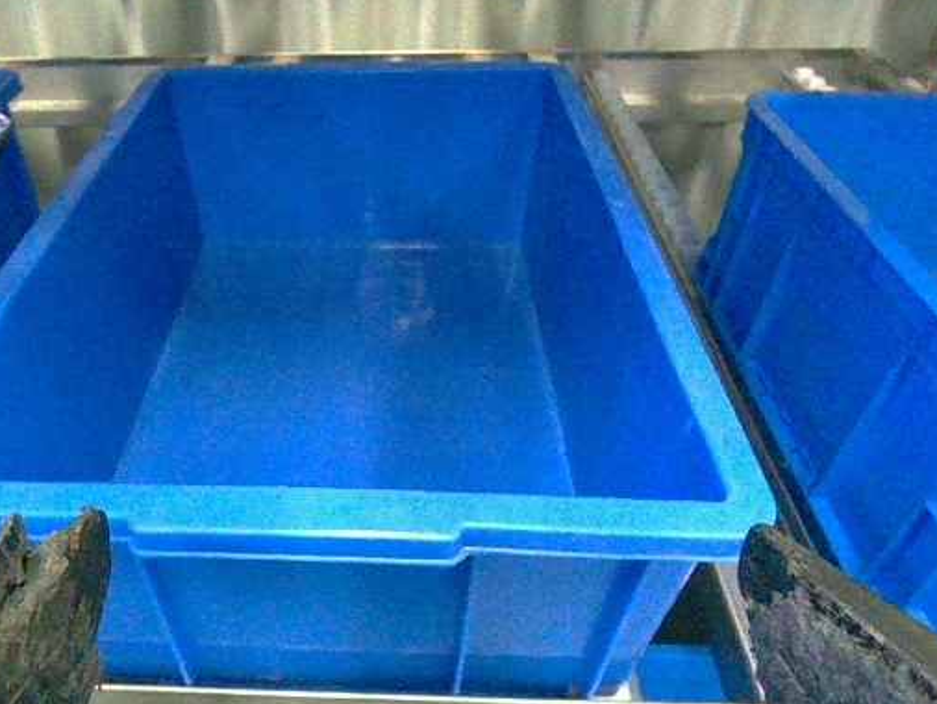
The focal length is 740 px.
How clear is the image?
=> The picture is grainy and somewhat soft, with visible noise across it.
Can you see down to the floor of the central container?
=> Yes, you can.
Forward gap along the gripper's axis between gripper tips and the box at x=326, y=523?
=> Approximately 12.3 centimeters
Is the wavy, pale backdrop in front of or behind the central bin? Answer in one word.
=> Behind
